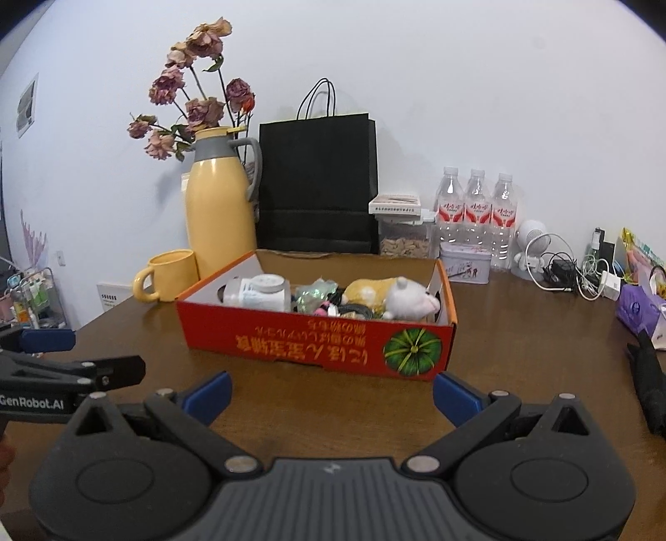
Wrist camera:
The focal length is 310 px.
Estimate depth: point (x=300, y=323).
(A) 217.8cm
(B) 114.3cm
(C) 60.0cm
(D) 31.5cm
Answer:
D
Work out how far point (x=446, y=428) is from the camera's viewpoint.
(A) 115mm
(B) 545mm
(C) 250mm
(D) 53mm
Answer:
C
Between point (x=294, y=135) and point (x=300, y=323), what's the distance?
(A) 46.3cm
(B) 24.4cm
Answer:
A
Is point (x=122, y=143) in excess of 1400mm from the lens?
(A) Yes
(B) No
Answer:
B
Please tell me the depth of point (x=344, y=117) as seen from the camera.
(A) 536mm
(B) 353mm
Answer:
A
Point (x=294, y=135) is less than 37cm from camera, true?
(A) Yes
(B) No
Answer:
B
